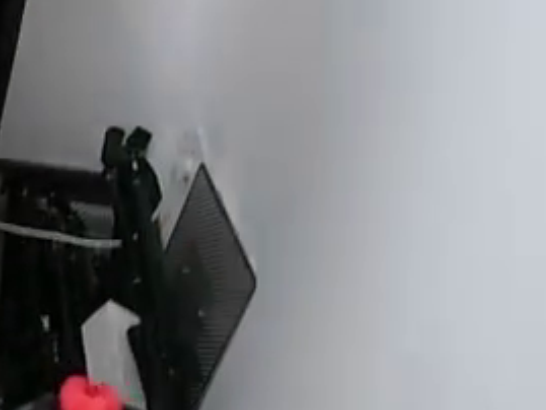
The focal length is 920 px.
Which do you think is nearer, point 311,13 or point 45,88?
point 311,13

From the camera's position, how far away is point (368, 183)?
0.892 m

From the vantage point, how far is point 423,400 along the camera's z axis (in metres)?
0.781

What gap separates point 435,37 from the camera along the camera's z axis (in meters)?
0.818

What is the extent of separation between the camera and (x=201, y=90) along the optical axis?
1.307 meters

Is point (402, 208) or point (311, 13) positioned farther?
point (311, 13)

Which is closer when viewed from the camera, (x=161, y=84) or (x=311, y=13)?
(x=311, y=13)

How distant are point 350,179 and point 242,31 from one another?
345 mm

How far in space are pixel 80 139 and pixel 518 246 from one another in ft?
2.818

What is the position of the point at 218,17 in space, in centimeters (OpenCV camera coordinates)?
(-7.5, -25.3, 127.0)

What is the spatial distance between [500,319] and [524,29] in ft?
0.696

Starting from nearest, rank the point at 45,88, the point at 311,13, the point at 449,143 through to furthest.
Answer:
the point at 449,143, the point at 311,13, the point at 45,88

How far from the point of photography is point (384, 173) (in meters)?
0.869

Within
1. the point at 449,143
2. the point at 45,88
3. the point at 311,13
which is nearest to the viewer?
the point at 449,143

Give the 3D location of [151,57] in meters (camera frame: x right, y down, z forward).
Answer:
(-0.176, -0.213, 1.343)

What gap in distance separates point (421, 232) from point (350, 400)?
0.184m

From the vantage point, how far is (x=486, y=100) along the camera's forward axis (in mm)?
751

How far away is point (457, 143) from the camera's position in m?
0.776

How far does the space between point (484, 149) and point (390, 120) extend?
14.0 centimetres

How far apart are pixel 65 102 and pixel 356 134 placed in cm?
59.9

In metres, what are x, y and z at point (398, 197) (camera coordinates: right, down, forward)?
(0.110, -0.006, 0.844)

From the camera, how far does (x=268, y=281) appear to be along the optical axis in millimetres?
1062

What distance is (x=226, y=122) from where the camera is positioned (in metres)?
1.213
